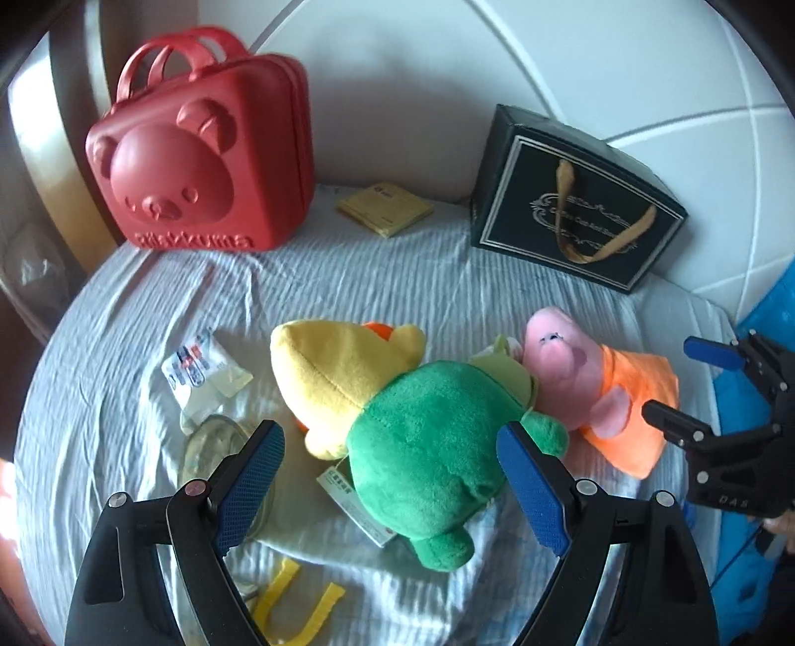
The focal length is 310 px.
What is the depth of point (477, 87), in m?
0.296
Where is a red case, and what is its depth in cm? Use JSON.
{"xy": [202, 160], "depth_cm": 21.2}
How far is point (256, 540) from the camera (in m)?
0.192
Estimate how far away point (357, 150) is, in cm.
41.1
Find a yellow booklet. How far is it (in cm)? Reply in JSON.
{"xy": [382, 207], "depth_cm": 40.5}
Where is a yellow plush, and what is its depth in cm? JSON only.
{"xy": [357, 362], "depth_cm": 18.5}
